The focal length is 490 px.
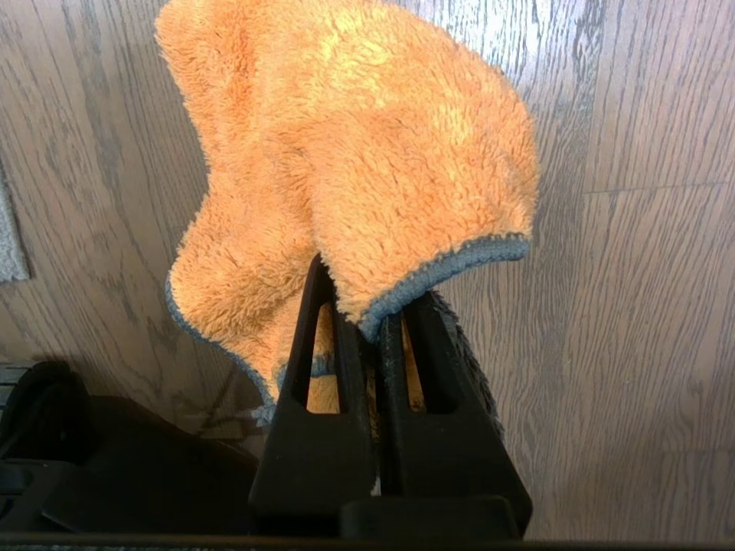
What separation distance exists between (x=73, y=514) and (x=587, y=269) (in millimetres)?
487

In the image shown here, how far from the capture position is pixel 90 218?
0.443 metres

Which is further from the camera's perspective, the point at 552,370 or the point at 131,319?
the point at 552,370

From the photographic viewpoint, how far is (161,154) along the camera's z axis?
42.3cm

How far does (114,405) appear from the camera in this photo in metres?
0.530

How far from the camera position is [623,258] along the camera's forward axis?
499 mm

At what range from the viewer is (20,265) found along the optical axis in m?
0.447

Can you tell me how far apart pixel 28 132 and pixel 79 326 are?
199 millimetres

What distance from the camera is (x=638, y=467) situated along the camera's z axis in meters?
0.614

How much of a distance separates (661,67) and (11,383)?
0.633 m

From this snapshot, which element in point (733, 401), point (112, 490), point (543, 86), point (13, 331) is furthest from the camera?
point (733, 401)

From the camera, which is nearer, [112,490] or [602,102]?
[112,490]

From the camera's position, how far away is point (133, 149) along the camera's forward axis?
420mm

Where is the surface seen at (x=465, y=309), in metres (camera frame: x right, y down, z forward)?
(0.096, 0.033, 0.511)

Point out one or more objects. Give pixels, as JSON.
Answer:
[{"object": "cloth", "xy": [358, 153]}]

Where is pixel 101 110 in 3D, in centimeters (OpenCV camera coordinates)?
(-23.3, -14.5, 40.5)

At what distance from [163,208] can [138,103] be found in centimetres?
9.4

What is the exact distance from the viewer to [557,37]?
16.24 inches
